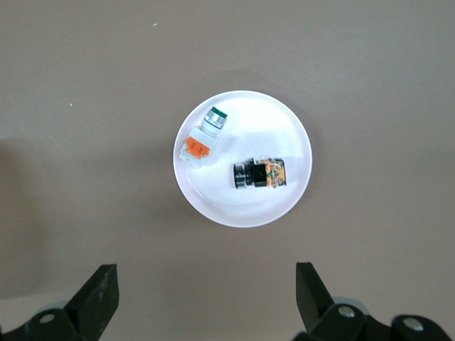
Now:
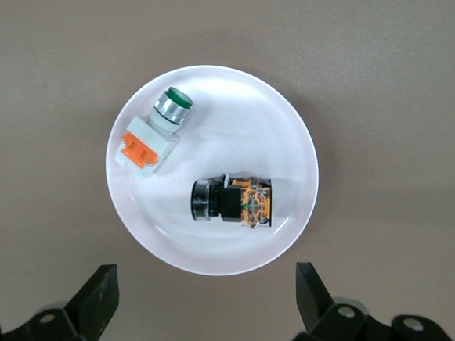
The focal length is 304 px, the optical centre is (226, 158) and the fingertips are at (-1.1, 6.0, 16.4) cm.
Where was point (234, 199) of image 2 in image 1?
[261, 170]
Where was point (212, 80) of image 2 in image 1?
[238, 99]
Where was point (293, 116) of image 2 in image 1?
[291, 116]
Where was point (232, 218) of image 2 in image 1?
[262, 182]
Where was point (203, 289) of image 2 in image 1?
[241, 240]
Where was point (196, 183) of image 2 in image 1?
[235, 165]
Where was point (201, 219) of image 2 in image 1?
[241, 187]
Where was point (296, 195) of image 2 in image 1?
[298, 166]
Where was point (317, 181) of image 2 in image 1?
[311, 155]
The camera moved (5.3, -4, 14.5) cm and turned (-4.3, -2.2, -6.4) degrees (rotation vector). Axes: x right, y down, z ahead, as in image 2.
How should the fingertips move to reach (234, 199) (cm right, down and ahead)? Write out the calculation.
In image 1: (261, 170)
Lens distortion: small
Corrected for the turn = (261, 170) rotated by (4.3, 2.2, 6.4) degrees = (273, 152)
Shift in y = 152 − 199 = -47 px
Pixels from centre = 152 − 158 = -6 px
Depth = (focal length × move down − pixels from centre × move ahead) ÷ shift = (304 × (-4) − (-6) × 14.5) ÷ (-47) = (-1216 − (-87)) ÷ (-47) = -1129 ÷ (-47) = 24.0 cm
Right of the camera = (x − centre x) × depth ÷ focal length = (234 − 226) × 24.0 ÷ 304 = 0.6 cm
Down from the camera = (y − centre y) × depth ÷ focal length = (199 − 158) × 24.0 ÷ 304 = 3.2 cm
From the fingertips = (right, down, depth) − fingertips = (0.6, 3.2, 24.0) − (-1.1, 6.0, 16.4) = (1.7, -2.8, 7.6) cm
Would closing now pinch that exact spot? no
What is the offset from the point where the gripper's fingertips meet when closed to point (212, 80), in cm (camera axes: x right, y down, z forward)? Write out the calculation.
In image 1: (238, 99)
Lens distortion: small
Corrected for the turn = (238, 99) rotated by (4.3, 2.2, 6.4) degrees = (258, 77)
Shift in x = 258 − 212 = 46 px
Pixels from centre = 258 − 226 = 32 px
Depth = (focal length × move right − pixels from centre × move ahead) ÷ shift = (304 × 5.3 − 32 × 14.5) ÷ 46 = (1611.2 − 464) ÷ 46 = 1147.2 ÷ 46 = 24.9 cm
Right of the camera = (x − centre x) × depth ÷ focal length = (212 − 226) × 24.9 ÷ 304 = -1.1 cm
Down from the camera = (y − centre y) × depth ÷ focal length = (80 − 158) × 24.9 ÷ 304 = -6.4 cm
From the fingertips = (right, down, depth) − fingertips = (-1.1, -6.4, 24.9) − (-1.1, 6.0, 16.4) = (0.0, -12.4, 8.5) cm
Would closing now pinch that exact spot? no
